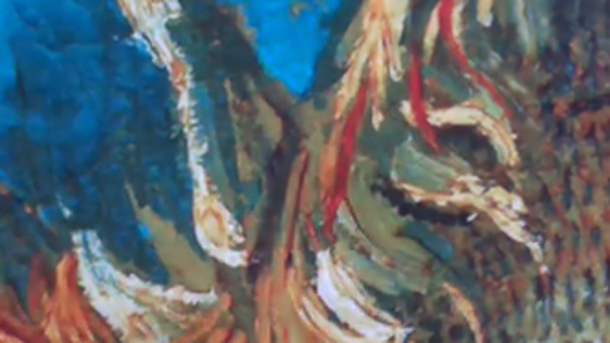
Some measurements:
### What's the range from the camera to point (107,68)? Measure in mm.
276 mm

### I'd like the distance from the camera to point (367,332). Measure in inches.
11.7 in

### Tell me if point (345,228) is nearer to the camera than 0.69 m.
Yep

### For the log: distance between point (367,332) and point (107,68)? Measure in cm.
13.0 cm

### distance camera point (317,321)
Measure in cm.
29.4 cm

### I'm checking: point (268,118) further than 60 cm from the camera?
Nope

